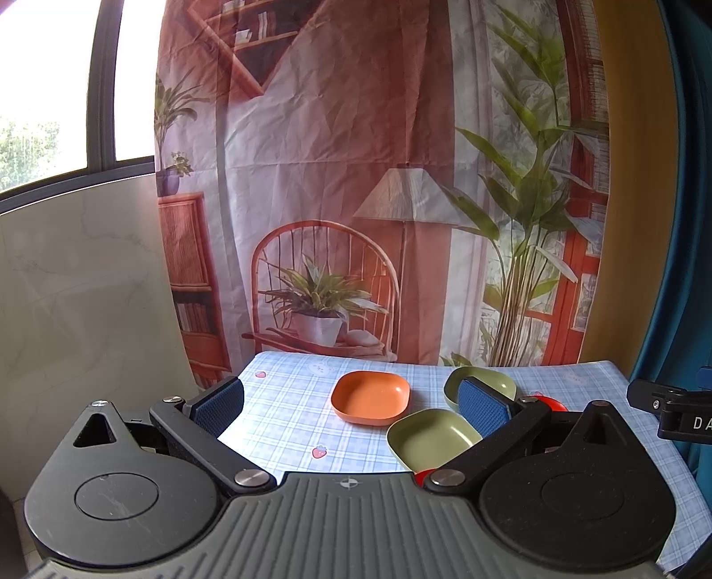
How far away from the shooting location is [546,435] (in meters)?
0.09

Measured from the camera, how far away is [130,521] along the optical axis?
39 mm

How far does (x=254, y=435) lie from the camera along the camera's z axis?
0.56 m

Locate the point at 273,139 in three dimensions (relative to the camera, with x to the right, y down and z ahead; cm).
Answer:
(-19.2, -40.3, 75.3)

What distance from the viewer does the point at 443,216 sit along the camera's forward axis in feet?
2.38

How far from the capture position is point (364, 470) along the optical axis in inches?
19.32

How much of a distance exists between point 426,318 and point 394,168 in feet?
1.26

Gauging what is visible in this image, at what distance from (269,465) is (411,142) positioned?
0.71 m

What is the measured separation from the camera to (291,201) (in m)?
0.80

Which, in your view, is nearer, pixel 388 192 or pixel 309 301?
pixel 388 192

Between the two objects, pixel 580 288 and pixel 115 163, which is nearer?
pixel 580 288

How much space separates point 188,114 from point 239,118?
0.609ft

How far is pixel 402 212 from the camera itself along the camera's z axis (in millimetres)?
746

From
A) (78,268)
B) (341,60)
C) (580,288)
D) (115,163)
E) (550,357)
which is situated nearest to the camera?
(341,60)

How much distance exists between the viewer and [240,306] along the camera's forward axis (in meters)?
0.97

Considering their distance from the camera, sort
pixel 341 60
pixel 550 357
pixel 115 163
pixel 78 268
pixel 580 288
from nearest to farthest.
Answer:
pixel 341 60, pixel 580 288, pixel 550 357, pixel 78 268, pixel 115 163

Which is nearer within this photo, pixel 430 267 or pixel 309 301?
pixel 430 267

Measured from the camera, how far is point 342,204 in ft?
2.54

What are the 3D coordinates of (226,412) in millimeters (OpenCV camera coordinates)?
(-49, 45, 121)

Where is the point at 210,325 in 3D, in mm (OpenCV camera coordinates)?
(-457, 84, 1026)

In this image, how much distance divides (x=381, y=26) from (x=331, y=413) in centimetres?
86.8

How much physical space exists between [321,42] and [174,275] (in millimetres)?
823

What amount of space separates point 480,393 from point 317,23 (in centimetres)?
87.1
